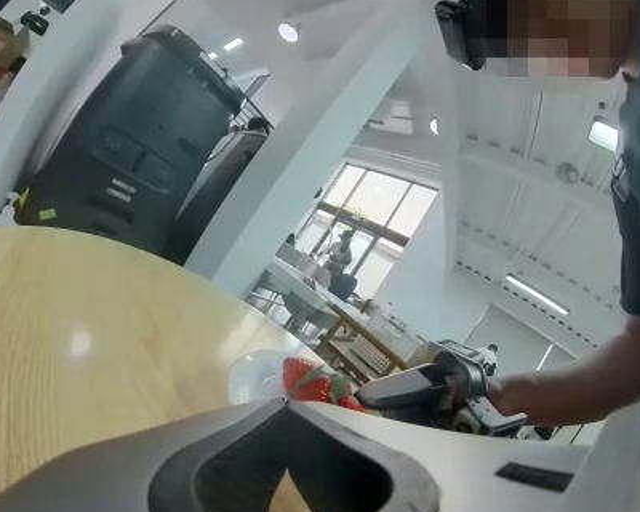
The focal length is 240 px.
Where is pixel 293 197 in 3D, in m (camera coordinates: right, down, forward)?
(-0.094, -0.216, 0.877)

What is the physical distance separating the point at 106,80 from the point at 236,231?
2.289 feet

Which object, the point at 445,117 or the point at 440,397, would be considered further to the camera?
the point at 445,117

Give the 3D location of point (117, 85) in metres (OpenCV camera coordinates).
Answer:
(-0.626, -0.576, 0.541)

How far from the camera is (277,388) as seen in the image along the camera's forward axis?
0.188 meters

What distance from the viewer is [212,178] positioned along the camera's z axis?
1.179 metres

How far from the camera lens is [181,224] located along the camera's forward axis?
1.130 metres

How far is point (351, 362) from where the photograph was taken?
737mm

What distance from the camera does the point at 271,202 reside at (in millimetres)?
815

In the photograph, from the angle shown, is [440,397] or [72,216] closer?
[440,397]

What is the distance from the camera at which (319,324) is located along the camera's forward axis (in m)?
0.810

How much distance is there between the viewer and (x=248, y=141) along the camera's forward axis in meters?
1.147

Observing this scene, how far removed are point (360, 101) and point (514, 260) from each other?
11.846 feet

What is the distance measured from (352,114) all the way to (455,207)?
105.66 inches

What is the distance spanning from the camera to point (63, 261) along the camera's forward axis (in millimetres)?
167

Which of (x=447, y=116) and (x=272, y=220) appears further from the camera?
(x=447, y=116)

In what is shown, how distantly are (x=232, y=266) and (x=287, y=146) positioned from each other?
47.0cm

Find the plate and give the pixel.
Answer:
(252, 376)
